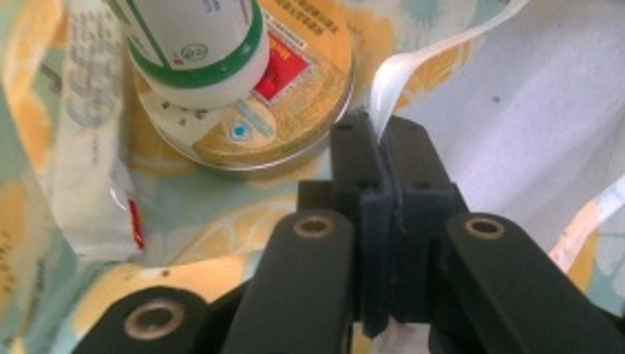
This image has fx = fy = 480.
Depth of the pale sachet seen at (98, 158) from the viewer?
about 0.17 m

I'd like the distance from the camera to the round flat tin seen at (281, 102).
about 0.15 m

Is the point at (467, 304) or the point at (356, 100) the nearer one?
the point at (467, 304)

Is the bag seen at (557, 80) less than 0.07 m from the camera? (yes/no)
no

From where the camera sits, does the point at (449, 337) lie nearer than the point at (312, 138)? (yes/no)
yes

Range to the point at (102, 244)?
about 0.15 m

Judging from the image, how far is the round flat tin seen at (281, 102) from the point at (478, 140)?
about 0.07 m

